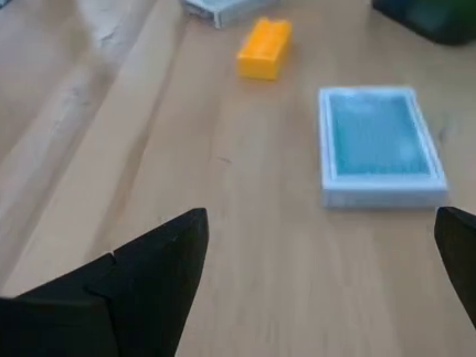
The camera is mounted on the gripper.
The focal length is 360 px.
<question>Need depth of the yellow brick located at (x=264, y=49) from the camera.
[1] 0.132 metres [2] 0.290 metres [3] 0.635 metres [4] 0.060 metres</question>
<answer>[2]</answer>
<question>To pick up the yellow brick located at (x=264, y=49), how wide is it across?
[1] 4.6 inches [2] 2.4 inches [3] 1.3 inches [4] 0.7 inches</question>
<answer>[3]</answer>
